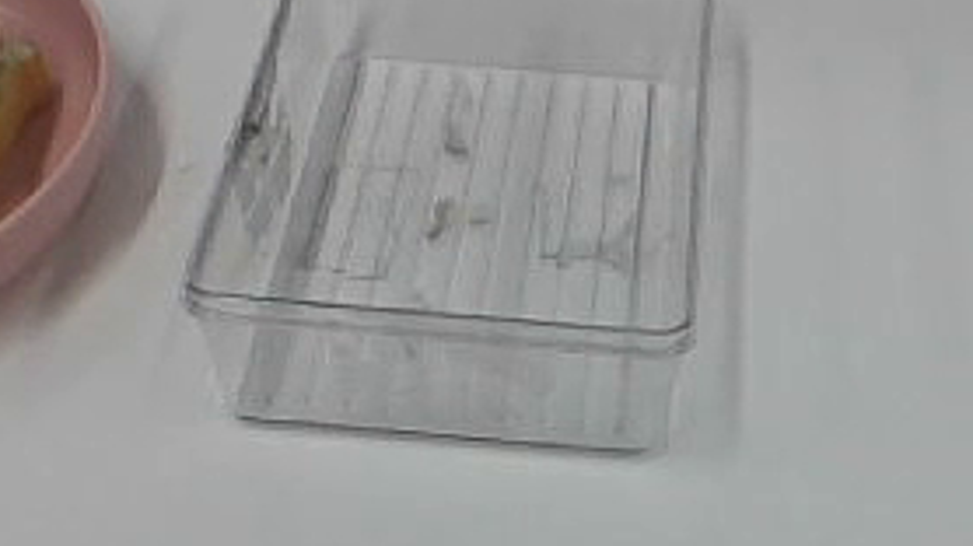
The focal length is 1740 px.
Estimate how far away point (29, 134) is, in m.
0.55
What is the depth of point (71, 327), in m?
0.51
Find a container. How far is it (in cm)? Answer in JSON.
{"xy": [446, 246], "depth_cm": 53.2}
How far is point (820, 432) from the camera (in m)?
0.48
